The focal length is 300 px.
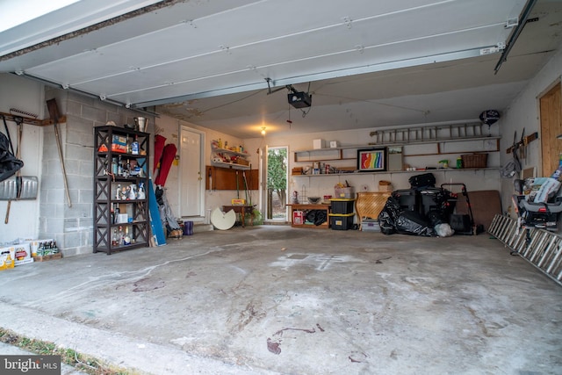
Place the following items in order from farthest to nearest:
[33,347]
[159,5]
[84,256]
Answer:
[84,256], [159,5], [33,347]

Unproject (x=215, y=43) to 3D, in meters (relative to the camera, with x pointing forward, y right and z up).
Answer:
(3.04, -0.66, 1.45)

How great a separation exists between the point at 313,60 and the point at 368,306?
8.68 ft

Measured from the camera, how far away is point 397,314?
2.19 meters

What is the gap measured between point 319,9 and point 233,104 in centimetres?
366

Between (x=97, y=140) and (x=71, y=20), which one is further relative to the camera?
(x=97, y=140)

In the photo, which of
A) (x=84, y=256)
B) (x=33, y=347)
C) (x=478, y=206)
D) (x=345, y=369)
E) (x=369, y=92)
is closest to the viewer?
(x=345, y=369)

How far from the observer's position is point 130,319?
214 centimetres

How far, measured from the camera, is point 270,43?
120 inches

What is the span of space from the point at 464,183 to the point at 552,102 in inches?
129

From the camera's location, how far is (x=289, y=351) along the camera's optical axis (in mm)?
1694

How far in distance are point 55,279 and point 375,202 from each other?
22.6ft

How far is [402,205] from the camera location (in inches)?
275

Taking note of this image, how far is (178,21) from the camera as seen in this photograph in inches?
102

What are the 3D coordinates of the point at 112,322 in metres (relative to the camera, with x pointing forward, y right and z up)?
(2.09, -1.17, -0.94)

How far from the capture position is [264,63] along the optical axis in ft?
11.6

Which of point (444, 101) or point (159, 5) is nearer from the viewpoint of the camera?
point (159, 5)

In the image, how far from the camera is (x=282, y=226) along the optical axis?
8719 millimetres

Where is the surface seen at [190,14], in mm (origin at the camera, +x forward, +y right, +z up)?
(2463, -743, 1415)

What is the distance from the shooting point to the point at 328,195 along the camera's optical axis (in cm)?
868

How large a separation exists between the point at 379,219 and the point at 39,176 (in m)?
6.45

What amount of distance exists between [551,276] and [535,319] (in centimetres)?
135

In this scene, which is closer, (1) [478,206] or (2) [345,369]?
(2) [345,369]
